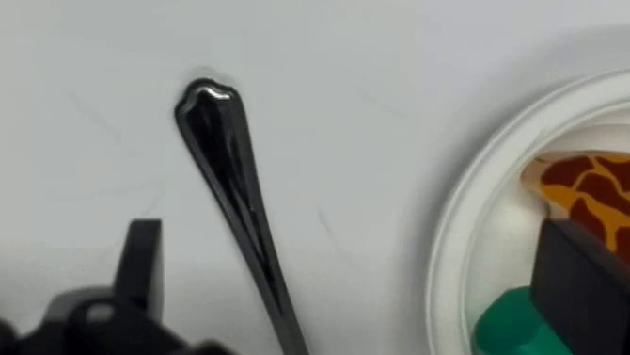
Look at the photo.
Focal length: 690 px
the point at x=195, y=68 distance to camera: 22cm
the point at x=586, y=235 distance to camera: 16cm
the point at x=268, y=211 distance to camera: 23cm
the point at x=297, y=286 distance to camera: 24cm
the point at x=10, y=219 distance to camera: 21cm
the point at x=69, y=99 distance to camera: 21cm
